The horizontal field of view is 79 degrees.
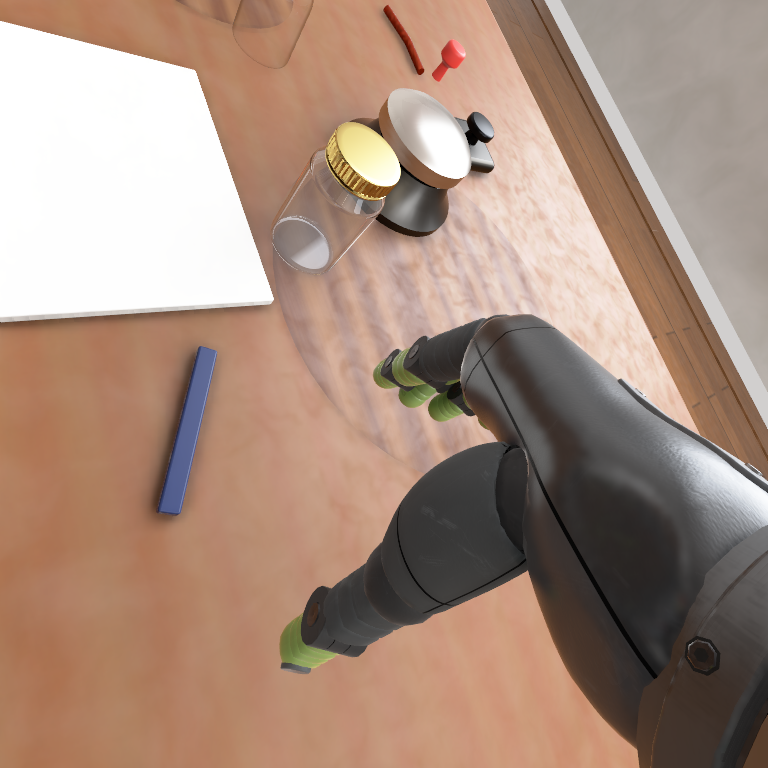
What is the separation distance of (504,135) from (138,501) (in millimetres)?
835

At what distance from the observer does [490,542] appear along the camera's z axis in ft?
0.311

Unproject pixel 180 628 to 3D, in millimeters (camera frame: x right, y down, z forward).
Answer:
(-133, 159, 303)

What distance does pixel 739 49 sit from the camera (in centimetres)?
329.1

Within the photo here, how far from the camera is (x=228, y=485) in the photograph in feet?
1.154

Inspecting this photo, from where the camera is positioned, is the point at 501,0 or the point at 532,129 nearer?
the point at 532,129

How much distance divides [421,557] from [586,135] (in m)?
3.888

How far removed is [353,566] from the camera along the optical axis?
15.15 inches

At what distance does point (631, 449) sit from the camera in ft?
0.258

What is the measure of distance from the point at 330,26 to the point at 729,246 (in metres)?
3.979

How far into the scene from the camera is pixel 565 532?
0.252 ft

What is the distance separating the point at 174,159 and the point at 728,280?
427.4 cm

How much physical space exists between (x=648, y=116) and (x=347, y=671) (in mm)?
4718

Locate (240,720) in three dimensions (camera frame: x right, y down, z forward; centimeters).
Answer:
(-9.4, 22.0, 30.3)

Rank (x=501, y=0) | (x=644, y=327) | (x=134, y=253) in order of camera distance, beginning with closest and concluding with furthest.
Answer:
(x=134, y=253) → (x=644, y=327) → (x=501, y=0)

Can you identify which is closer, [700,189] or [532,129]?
[532,129]

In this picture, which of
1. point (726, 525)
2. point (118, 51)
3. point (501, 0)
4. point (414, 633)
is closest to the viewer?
point (726, 525)

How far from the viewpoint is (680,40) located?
353.8 cm

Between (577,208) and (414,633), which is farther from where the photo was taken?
(577,208)

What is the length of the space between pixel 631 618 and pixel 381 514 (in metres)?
0.364

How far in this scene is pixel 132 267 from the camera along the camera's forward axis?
1.179 feet

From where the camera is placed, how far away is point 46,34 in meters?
0.388

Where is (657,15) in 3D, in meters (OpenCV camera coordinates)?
(2.132, -2.873, 3.621)
